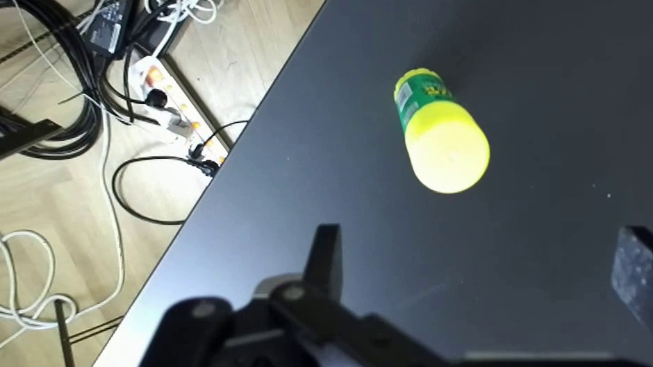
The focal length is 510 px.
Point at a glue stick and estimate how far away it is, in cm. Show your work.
Position in the image: (444, 134)
Opposite edges: (407, 153), (466, 110)
Apparent size = sqrt((466 - 407)**2 + (153 - 110)**2) = 73 px
Real size ~ 2.9 cm
Distance = focal length * real size / apparent size = 510 * 2.9 / 73 = 20.3 cm
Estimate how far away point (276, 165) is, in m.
0.32
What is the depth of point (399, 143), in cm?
31.5
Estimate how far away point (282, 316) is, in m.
0.11
